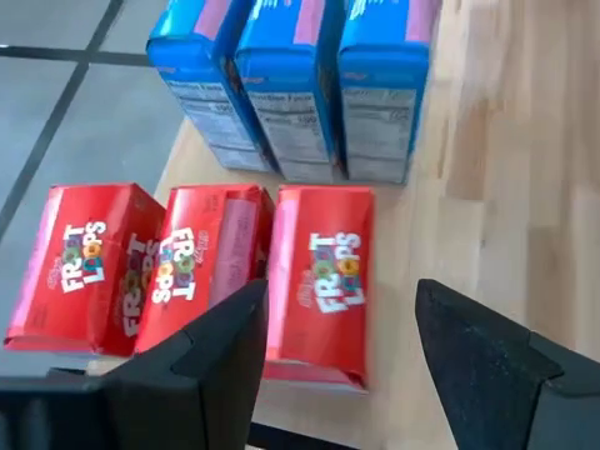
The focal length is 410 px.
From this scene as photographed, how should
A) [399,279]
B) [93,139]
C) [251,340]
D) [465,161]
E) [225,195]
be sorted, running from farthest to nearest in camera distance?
[93,139]
[465,161]
[399,279]
[225,195]
[251,340]

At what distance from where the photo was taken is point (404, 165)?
0.843 ft

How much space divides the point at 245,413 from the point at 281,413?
0.328 m

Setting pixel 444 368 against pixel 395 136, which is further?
pixel 395 136

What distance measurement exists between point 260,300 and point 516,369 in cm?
5.3

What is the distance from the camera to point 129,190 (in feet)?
0.583

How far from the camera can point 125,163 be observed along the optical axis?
5.288ft

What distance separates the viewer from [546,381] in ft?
0.185

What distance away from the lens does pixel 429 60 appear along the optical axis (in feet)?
0.589

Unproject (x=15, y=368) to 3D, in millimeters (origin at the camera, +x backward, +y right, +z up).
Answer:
(-1346, -937, -473)

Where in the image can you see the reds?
(320,281)

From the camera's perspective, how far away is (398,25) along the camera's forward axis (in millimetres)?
179

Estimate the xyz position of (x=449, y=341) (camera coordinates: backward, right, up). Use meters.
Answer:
(-0.085, 0.032, -0.025)

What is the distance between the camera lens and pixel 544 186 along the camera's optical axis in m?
0.415

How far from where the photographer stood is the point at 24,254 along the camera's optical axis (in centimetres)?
152.3

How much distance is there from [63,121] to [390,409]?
1.888m

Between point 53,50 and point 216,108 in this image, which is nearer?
point 216,108
